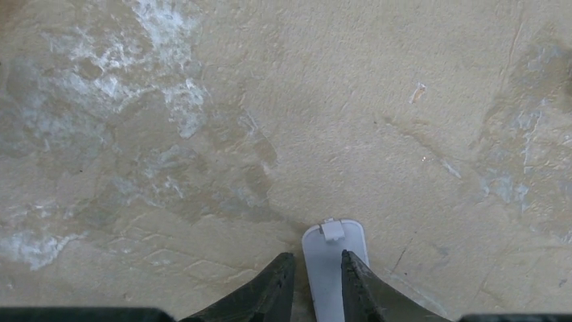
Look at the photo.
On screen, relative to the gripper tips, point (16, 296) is lower.
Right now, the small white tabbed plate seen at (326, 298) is 21 mm from the gripper tips.
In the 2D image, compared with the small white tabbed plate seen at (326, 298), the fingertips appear higher.
